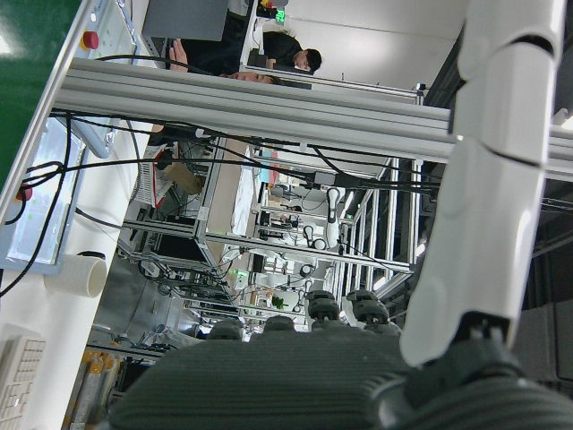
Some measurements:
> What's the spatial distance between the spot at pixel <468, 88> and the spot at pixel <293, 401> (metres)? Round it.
0.10 metres
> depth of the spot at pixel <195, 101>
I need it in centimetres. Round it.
52 centimetres
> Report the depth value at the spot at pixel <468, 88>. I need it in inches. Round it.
5 inches
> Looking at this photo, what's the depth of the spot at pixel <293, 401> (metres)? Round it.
0.09 metres
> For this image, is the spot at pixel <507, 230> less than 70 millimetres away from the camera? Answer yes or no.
no
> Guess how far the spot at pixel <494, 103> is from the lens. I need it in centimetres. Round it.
11 centimetres
